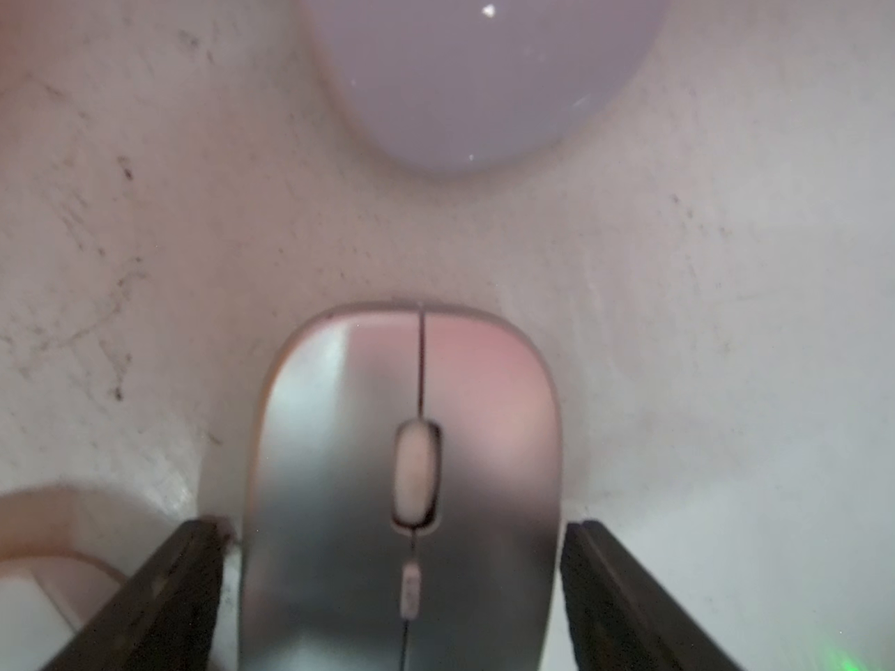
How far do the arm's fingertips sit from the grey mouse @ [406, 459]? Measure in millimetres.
22mm
